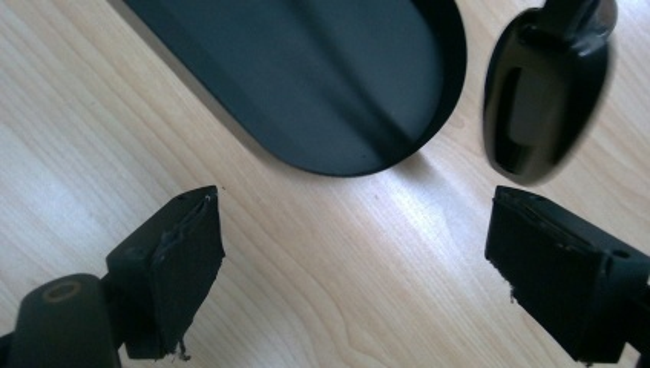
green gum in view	no
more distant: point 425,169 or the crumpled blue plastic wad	not in this picture
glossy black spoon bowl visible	yes
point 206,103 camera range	22.2 cm
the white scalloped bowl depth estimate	white scalloped bowl not found
